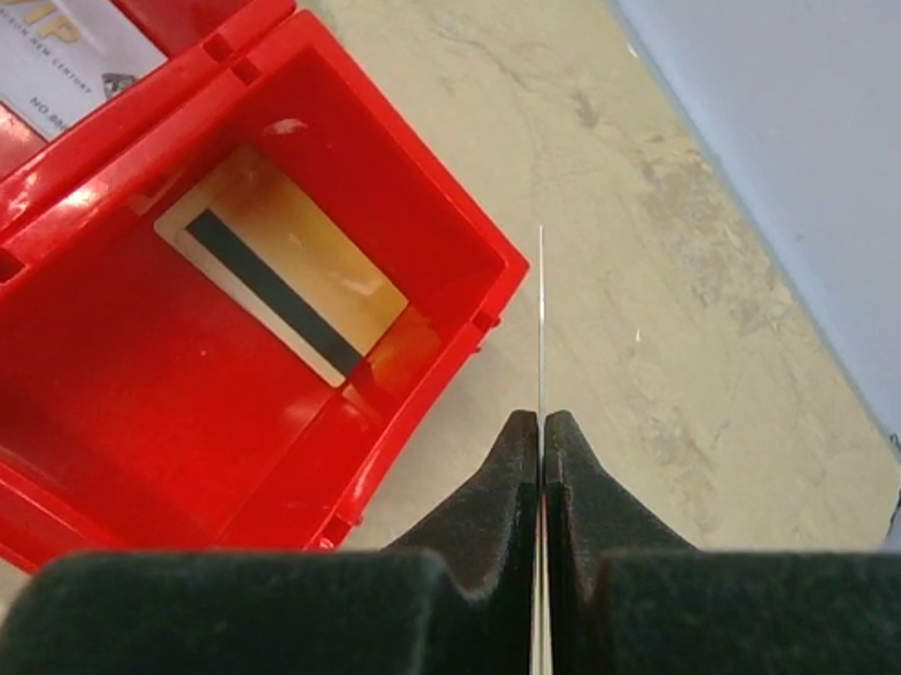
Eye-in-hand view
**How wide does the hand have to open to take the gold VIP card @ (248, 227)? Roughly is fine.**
Around 5 cm.

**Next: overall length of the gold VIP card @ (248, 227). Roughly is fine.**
Around 9 cm.

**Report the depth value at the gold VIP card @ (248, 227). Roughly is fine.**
Around 29 cm.

